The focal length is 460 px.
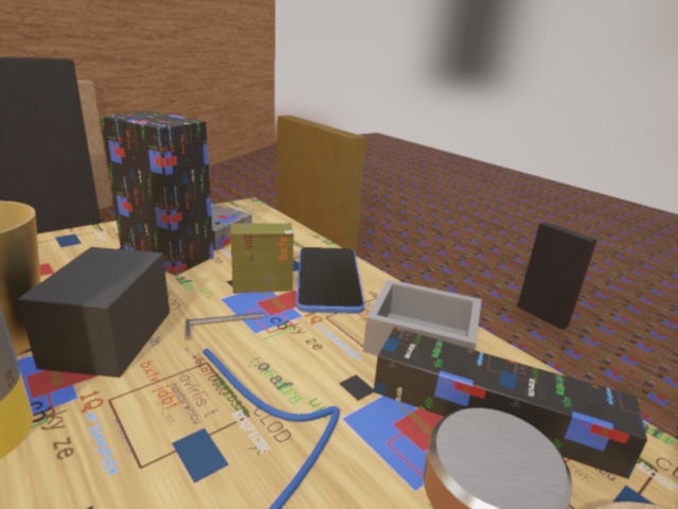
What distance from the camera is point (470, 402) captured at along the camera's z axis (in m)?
0.34

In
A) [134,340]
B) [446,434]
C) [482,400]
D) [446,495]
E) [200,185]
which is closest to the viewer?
[446,495]

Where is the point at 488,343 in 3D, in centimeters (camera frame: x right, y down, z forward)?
(14.6, 8.6, 44.6)

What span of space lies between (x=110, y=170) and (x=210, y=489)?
1.244 feet

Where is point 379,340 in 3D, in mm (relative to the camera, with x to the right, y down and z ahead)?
(37, 77, 410)

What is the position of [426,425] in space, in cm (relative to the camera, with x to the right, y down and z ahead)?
(6.6, 12.9, 34.4)

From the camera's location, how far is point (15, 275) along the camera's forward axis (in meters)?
0.36

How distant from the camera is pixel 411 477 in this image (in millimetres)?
302

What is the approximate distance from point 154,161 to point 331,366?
0.919ft

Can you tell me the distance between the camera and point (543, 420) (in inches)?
12.58

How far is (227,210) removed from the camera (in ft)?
2.13

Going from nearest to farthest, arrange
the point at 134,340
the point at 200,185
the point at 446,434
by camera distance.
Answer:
the point at 446,434 → the point at 134,340 → the point at 200,185

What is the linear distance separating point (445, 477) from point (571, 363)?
1.94 m

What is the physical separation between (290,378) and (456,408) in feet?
0.44

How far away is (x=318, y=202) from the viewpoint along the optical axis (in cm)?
233.4

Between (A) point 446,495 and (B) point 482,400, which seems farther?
(B) point 482,400

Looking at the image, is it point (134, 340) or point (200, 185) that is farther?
point (200, 185)

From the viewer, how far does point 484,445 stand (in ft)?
0.94

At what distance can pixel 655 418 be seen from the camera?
5.490 ft

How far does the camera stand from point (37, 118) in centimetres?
161.5

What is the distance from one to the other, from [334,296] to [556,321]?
2004 mm

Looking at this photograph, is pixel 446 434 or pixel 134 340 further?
pixel 134 340

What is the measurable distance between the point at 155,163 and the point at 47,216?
157.4cm
